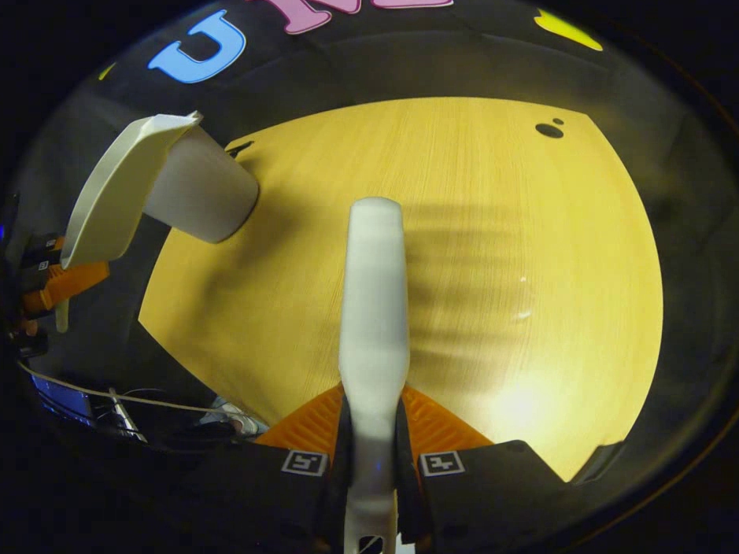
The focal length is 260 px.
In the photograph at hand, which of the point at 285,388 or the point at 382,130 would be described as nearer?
the point at 285,388

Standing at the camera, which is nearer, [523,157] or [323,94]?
[523,157]

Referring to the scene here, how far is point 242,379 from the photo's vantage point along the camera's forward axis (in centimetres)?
32.8

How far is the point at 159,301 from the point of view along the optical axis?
48.4 centimetres

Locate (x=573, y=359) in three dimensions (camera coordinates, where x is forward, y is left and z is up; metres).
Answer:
(0.201, -0.232, -0.104)

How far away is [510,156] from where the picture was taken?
314 mm

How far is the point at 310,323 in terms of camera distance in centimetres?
32.6

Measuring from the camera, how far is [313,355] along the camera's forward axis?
0.308 m

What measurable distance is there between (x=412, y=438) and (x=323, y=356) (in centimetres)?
23.4

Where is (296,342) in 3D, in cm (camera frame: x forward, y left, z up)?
(32.2, 10.0, -10.1)

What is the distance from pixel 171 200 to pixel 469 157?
0.490 meters

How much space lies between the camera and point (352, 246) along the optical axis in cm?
13.9

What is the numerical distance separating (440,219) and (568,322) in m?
0.220

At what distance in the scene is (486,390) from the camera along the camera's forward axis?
225mm

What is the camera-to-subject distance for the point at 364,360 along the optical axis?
111 millimetres

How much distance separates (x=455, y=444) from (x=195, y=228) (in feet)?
1.679

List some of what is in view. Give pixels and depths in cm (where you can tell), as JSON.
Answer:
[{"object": "bin", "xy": [203, 193], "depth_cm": 34.6}, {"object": "yellow wooden table", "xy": [494, 252], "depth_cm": 27.7}, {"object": "dustpan", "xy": [116, 188]}]
